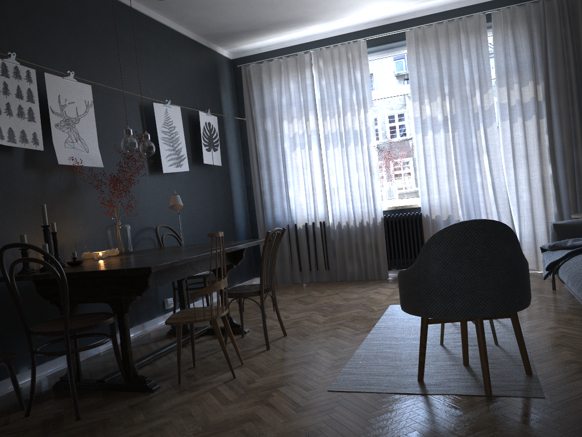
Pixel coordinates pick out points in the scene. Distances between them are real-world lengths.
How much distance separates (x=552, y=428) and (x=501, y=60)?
14.4ft

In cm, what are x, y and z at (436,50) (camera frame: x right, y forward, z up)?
(159, 552, 193)

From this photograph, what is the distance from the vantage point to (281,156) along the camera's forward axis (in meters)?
6.27

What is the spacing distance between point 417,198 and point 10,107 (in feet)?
14.4

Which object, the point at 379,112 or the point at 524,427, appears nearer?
the point at 524,427

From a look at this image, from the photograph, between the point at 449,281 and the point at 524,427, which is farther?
the point at 449,281

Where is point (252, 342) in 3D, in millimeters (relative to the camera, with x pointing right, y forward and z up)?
(-284, 3674, -847)

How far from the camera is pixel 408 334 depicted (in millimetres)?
3436

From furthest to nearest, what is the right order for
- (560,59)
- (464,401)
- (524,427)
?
(560,59) → (464,401) → (524,427)

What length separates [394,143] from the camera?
6.13m

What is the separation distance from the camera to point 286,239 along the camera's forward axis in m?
6.29

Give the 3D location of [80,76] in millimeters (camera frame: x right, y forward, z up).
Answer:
(-1658, 3978, 1183)

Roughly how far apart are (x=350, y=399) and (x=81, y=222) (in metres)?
2.52

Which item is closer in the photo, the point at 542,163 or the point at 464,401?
the point at 464,401

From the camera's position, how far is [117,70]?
4.41 meters

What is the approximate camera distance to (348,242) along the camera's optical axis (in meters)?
6.02

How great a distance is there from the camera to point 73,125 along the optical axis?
12.2ft

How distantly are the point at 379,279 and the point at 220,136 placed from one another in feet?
8.40

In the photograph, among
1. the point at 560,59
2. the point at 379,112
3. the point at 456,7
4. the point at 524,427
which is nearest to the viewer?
the point at 524,427

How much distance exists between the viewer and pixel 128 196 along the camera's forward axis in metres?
4.39

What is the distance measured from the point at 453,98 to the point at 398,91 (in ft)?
2.59

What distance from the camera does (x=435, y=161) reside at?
18.4 ft

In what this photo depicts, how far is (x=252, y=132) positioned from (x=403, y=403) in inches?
181
